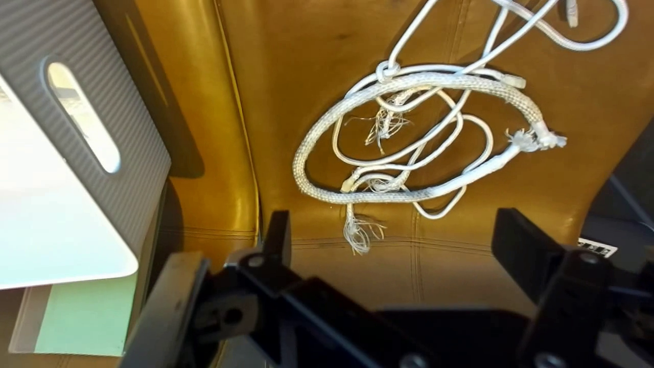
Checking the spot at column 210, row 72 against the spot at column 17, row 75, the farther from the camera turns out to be the spot at column 210, row 72.
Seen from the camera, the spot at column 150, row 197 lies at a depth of four hundred three millimetres.
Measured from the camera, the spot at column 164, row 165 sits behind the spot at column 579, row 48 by ninety-six millimetres.
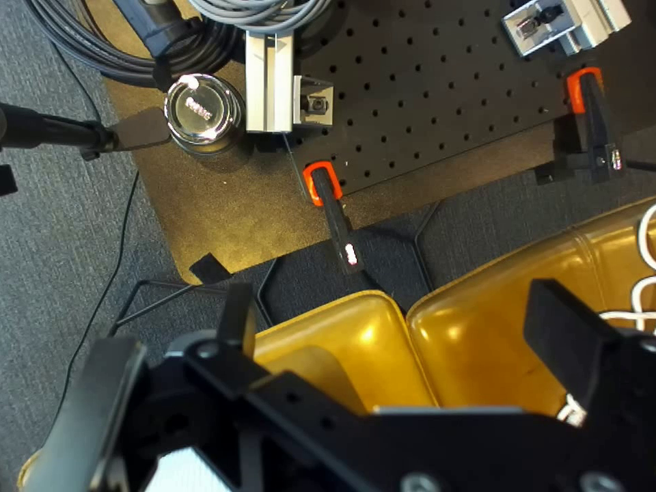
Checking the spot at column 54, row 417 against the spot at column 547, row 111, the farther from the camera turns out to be the spot at column 54, row 417.
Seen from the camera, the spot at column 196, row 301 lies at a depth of one thousand three hundred thirty-three millimetres.
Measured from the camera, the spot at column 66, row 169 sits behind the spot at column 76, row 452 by one thousand one hundred fifty-two millimetres.
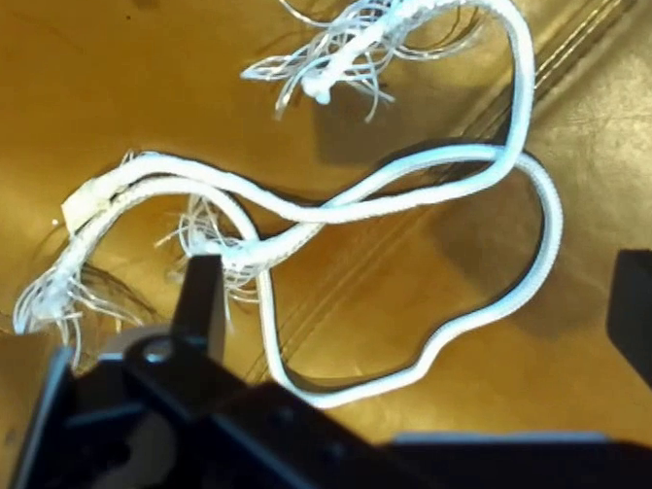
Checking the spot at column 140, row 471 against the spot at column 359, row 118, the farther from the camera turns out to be the spot at column 359, row 118.
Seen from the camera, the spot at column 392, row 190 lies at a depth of two hundred seventy-two millimetres.
